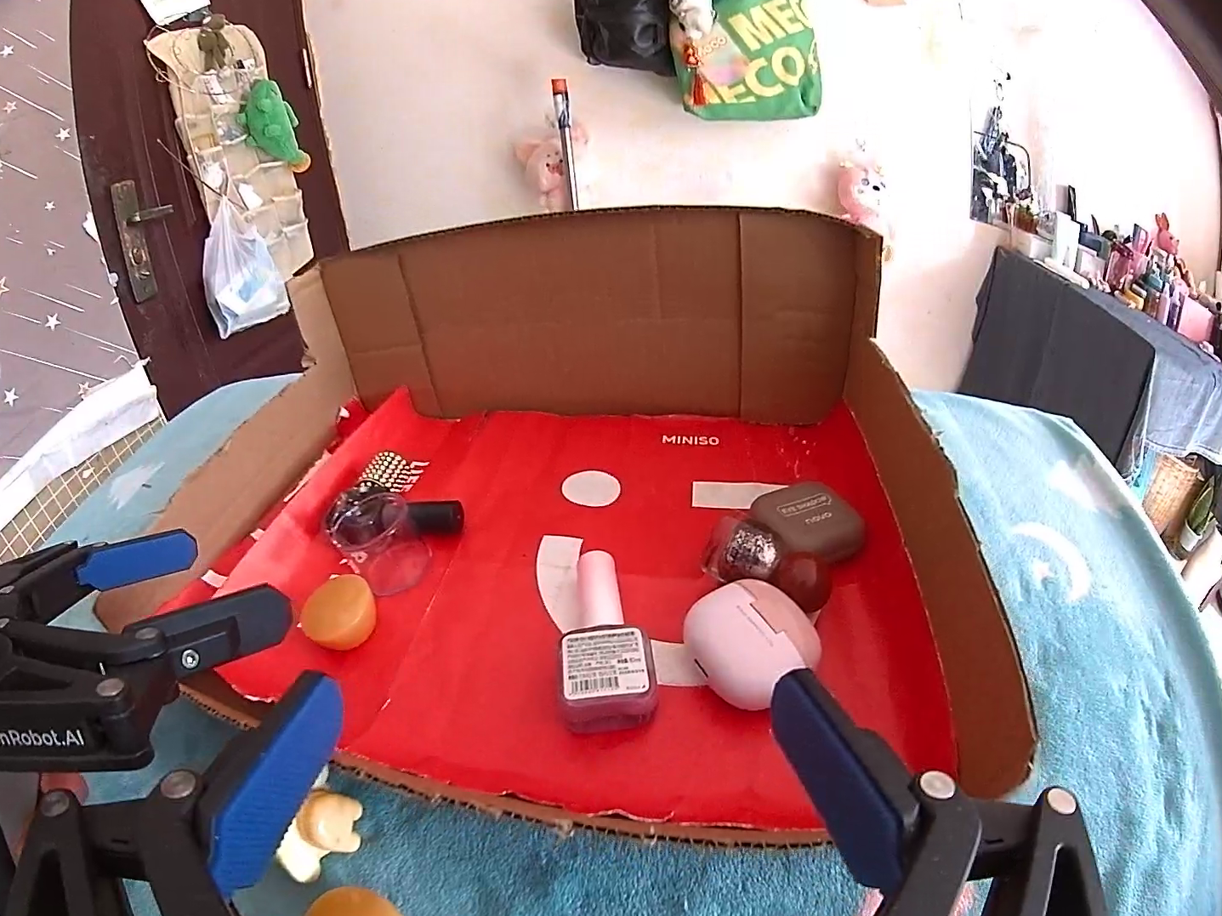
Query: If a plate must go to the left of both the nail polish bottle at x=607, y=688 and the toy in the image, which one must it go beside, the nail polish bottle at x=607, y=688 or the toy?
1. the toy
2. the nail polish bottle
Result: 1.
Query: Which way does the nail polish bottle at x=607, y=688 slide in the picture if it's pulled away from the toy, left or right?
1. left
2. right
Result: 2.
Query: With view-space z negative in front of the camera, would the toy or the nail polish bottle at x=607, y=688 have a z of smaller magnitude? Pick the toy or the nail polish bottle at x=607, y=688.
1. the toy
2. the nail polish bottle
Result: 2.
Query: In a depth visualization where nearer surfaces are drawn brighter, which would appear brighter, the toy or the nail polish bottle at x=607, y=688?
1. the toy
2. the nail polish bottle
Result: 2.
